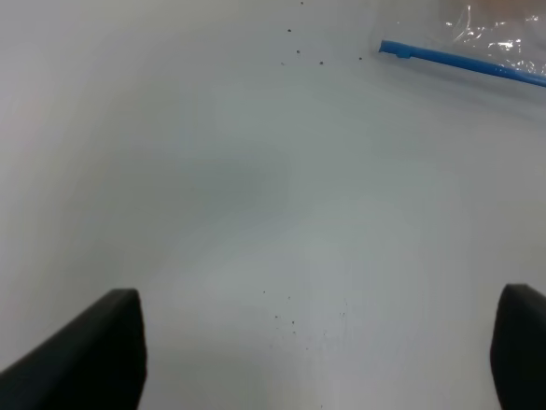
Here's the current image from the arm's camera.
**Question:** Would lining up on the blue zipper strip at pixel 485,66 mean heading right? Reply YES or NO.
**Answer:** YES

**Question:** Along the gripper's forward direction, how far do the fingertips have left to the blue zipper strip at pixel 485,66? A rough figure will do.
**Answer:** Around 38 cm to go.

